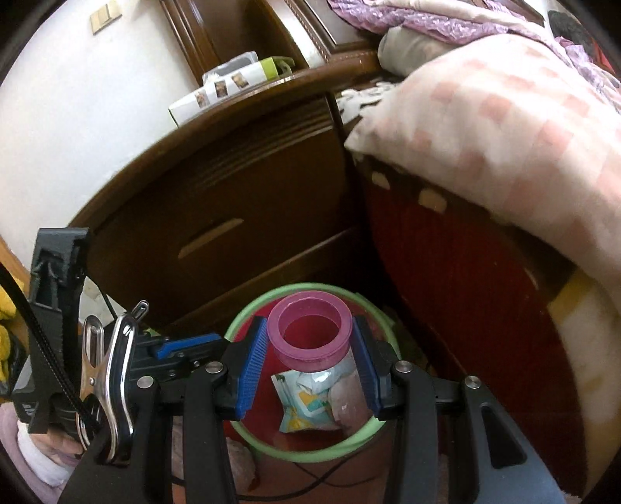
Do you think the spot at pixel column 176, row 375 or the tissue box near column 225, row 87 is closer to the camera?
spot at pixel column 176, row 375
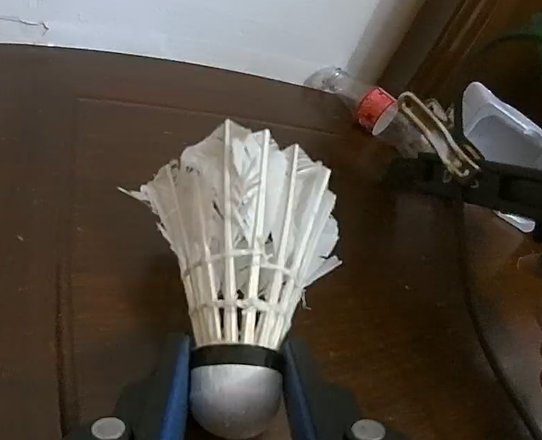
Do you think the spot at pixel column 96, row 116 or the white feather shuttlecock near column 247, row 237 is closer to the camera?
white feather shuttlecock near column 247, row 237
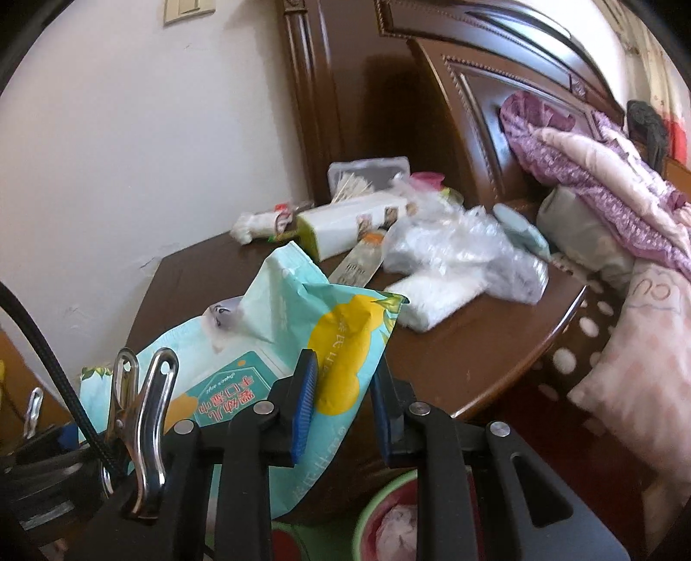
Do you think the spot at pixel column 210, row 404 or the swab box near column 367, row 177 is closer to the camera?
spot at pixel column 210, row 404
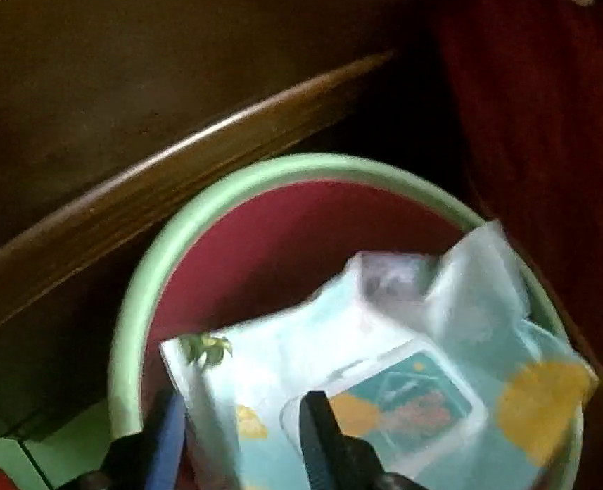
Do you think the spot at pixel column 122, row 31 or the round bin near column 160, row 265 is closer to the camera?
spot at pixel column 122, row 31
